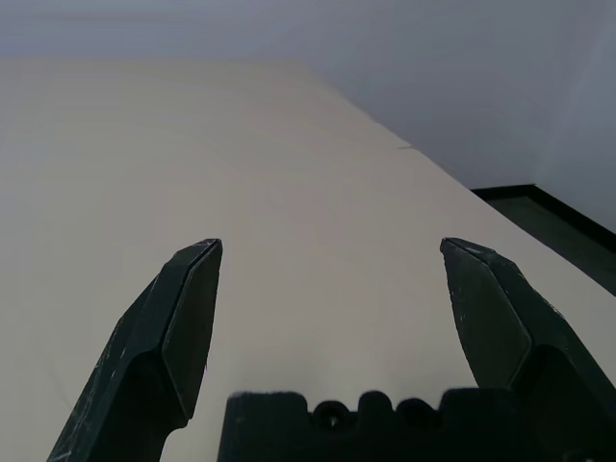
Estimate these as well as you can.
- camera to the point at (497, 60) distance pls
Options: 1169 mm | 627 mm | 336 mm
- 1169 mm
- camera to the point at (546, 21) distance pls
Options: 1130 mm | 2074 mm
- 1130 mm
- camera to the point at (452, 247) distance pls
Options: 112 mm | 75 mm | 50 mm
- 112 mm
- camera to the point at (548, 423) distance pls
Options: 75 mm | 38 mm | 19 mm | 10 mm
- 75 mm
